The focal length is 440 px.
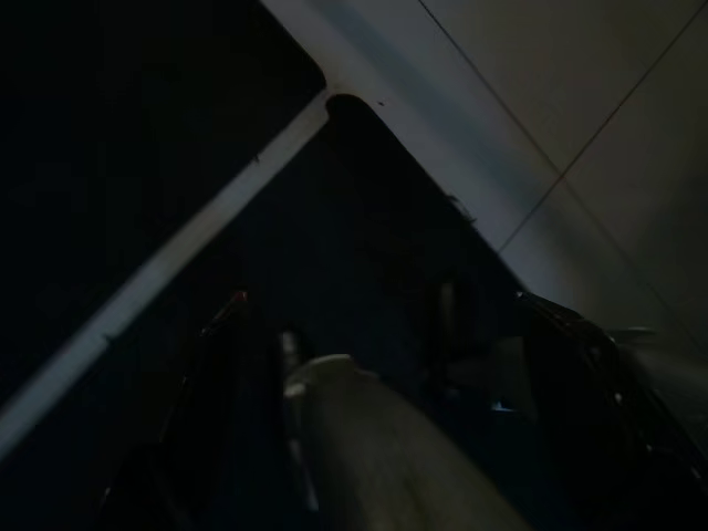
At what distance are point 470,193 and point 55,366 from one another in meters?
0.584

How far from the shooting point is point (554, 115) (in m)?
0.714

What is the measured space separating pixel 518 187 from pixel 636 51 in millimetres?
368

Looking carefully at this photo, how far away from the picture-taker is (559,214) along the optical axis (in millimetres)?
717

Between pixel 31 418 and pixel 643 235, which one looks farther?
pixel 643 235

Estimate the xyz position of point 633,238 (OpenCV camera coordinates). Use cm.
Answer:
(47.6, -5.1, 78.1)

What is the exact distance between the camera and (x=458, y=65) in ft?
2.117

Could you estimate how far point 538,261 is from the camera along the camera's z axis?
0.706 m

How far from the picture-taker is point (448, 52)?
64.1 cm

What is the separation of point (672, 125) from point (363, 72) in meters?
0.593

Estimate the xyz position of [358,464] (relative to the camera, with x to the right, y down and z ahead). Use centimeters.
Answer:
(-0.1, 6.8, 15.4)

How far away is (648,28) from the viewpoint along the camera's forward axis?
0.795 meters

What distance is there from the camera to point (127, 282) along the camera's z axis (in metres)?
0.533

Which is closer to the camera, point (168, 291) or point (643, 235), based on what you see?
point (168, 291)

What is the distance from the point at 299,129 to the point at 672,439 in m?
0.574

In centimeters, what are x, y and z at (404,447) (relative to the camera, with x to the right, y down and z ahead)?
(1.6, 6.6, 16.4)

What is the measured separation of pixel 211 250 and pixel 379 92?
0.313 metres

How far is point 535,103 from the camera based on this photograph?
0.701 meters

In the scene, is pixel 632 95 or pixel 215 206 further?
pixel 632 95

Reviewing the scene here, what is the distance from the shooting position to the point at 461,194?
2.157ft

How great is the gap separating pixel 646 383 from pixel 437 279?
0.574 meters
